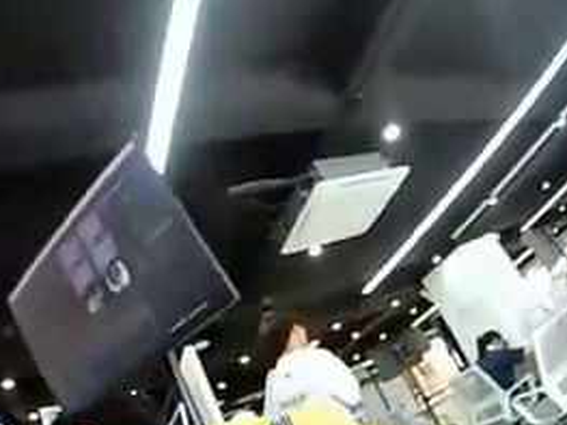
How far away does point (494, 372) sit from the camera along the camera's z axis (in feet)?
10.214

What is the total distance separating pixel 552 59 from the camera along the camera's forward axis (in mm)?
3243

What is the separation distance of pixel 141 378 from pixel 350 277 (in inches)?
181.70

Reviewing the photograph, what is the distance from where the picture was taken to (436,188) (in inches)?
179.04

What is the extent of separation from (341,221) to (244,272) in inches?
46.98

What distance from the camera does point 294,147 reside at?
3.284 m

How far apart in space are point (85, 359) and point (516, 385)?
3143 millimetres

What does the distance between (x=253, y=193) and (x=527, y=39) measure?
2.658 m

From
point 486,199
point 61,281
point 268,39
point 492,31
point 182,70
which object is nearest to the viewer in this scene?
point 61,281

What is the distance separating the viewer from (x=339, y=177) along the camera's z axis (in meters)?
3.180

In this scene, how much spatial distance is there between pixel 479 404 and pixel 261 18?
3.264 m

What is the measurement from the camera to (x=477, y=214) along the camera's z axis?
5.339 m

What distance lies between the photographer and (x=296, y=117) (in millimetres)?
3090

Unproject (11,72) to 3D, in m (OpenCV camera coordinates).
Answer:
(-1.409, -0.730, 1.978)

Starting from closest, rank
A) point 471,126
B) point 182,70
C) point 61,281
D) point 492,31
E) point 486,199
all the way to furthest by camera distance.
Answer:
1. point 61,281
2. point 182,70
3. point 492,31
4. point 471,126
5. point 486,199

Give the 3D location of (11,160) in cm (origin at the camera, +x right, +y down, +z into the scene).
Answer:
(-161.9, -30.9, 235.6)

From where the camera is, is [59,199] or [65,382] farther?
[59,199]

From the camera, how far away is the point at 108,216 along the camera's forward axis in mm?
813

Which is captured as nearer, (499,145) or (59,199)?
(59,199)

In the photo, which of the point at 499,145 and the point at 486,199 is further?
the point at 486,199

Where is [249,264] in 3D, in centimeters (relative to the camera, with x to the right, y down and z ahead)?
(-32.3, 48.5, 423.4)

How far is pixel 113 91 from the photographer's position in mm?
2363

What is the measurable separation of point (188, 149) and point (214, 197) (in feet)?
1.762
